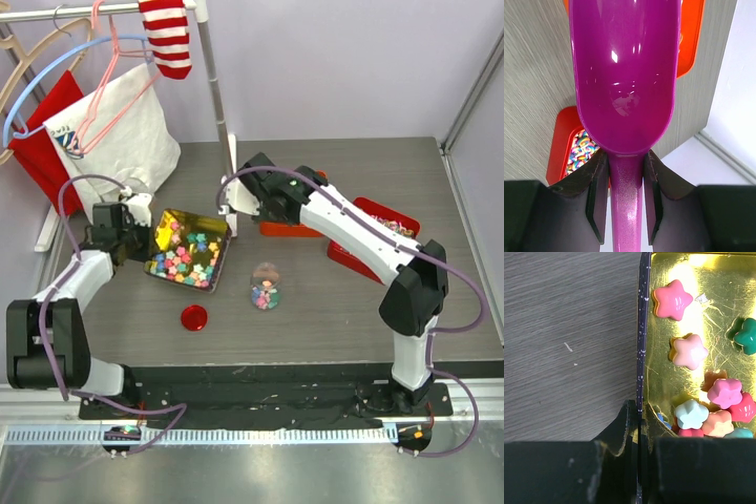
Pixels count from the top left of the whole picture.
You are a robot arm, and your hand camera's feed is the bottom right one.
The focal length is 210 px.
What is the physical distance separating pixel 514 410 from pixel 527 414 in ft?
0.041

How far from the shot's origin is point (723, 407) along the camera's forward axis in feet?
0.528

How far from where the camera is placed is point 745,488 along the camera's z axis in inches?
1.13

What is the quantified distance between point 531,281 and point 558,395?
0.109 metres

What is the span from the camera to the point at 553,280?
20.3 centimetres

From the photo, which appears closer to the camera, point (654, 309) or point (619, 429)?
point (619, 429)

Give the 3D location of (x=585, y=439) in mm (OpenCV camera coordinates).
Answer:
(-44, 61, 215)

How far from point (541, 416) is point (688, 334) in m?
0.157

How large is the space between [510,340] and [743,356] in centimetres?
20.6

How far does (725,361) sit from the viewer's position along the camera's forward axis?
164 millimetres

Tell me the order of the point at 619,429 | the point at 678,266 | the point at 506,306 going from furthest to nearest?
the point at 506,306 > the point at 678,266 > the point at 619,429

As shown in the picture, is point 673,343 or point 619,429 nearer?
point 619,429

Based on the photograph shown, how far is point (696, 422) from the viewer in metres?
0.155

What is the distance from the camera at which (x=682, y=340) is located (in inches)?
6.15

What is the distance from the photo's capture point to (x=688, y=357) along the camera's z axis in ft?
0.505

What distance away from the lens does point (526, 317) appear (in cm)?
20.4

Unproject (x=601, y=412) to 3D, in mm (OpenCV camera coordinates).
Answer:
(-28, 34, 214)
